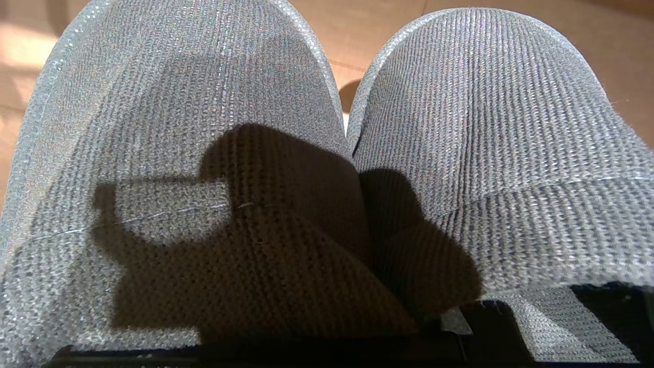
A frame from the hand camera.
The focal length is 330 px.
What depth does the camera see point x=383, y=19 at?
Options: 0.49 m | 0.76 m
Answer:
0.49 m
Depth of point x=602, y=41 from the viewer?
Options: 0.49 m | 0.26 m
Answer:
0.49 m
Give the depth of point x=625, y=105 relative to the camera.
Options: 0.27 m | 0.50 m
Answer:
0.50 m
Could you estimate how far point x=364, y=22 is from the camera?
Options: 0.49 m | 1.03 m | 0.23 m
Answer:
0.49 m
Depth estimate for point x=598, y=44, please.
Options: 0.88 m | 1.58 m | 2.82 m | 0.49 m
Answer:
0.49 m
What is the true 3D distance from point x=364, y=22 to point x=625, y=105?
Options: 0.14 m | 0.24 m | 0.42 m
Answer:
0.42 m
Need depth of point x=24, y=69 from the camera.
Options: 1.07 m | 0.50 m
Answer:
0.50 m
